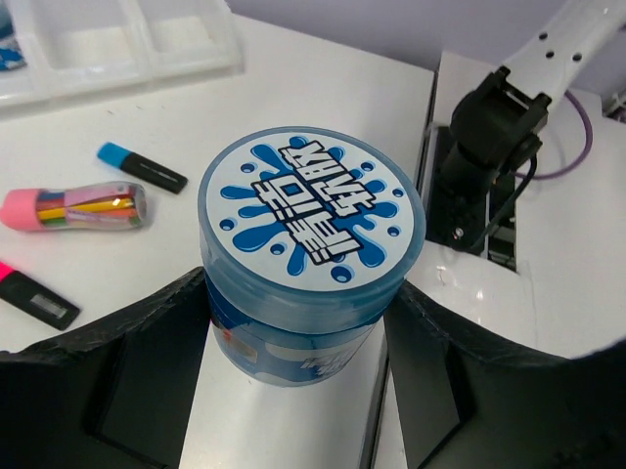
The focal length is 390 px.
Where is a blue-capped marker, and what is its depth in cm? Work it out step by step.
Pixel: (111, 153)
Edge pixels: (101, 148), (183, 187)
Size in pixels = √((183 − 101)² + (187 − 148)²) = 91 px
Actual size ≈ 10.8 cm
Distance = focal length × actual size / size in pixels = 390 × 10.8 / 91 = 46.3 cm
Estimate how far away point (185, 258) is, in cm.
39.5
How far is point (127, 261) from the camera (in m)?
0.39
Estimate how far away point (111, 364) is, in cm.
7.5
